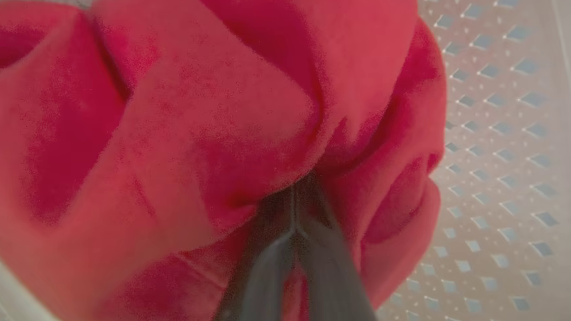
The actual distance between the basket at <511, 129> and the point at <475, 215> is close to 5.5 centimetres.
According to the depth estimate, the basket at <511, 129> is 15.0 centimetres from the camera.
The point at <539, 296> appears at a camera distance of 14.1 centimetres.
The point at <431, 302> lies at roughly 17.5 centimetres from the camera.
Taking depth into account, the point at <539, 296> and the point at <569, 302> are 1.2 centimetres apart.
